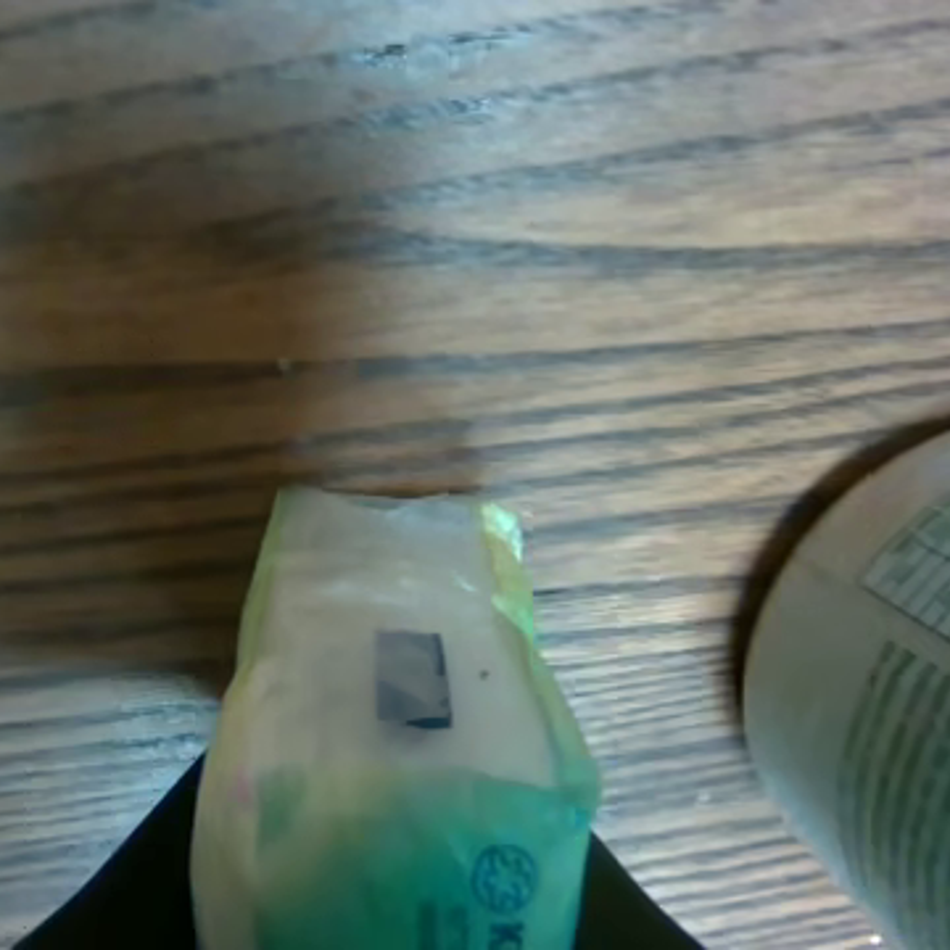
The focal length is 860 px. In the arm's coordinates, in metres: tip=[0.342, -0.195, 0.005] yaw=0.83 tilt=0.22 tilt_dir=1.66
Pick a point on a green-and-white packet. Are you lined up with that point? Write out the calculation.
Green-and-white packet: pixel (405, 713)
Going straight down, the gripper lands at: (343, 712)
Error right in the image ~ 0.000 m
Error up in the image ~ 0.024 m
Image right, in the arm's axes = (cos(yaw), sin(yaw)) = (cos(0.83), sin(0.83)) = (0.675, 0.738)
Image up, in the arm's axes = (-sin(yaw), cos(yaw)) = (-0.738, 0.675)
Move = error right * image right + error up * image up = 0.000 * (0.675, 0.738) + 0.024 * (-0.738, 0.675) = (-0.018, 0.016) m
Target = tip + move = (0.342, -0.195) + (-0.018, 0.016) = (0.324, -0.179) m
Distance to move = sqrt((-0.018)**2 + 0.016**2) = 0.024 m
Lined up (within 0.02 m)? 0.024 >= 0.02, so no
